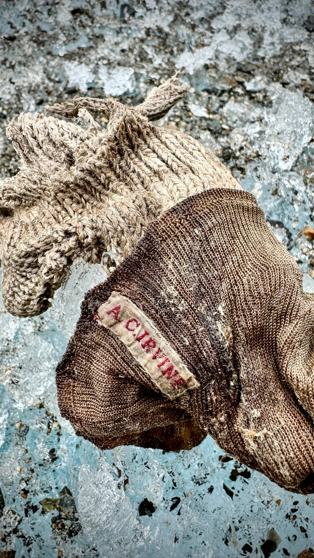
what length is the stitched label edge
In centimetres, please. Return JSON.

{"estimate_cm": 5.3}

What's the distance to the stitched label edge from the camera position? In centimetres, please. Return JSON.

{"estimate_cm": 28.3}

